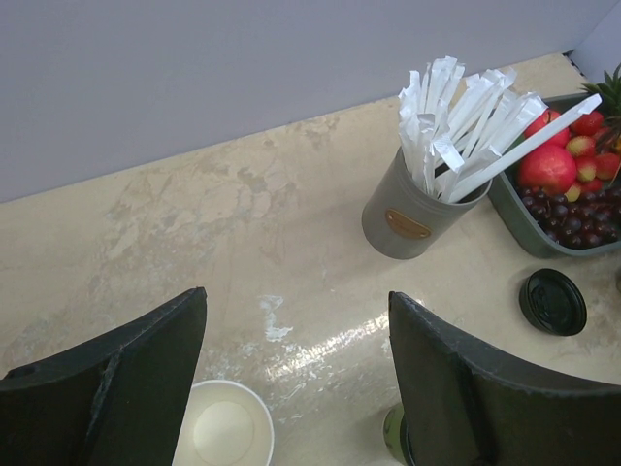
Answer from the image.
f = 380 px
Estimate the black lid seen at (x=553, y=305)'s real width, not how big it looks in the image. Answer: That'd be about 0.092 metres.
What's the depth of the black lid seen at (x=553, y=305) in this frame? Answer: Looks like 0.516 metres.
